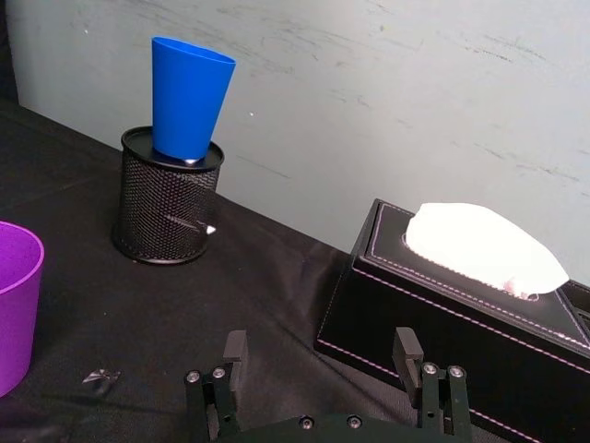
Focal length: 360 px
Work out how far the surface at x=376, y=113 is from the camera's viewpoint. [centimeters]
The estimated depth of the surface at x=376, y=113 from the camera is 61.6cm.
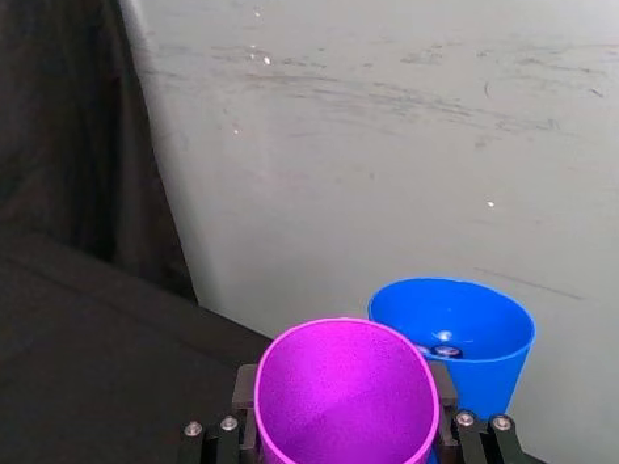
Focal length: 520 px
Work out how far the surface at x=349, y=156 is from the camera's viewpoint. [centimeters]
The estimated depth of the surface at x=349, y=156 from the camera is 67.7cm.
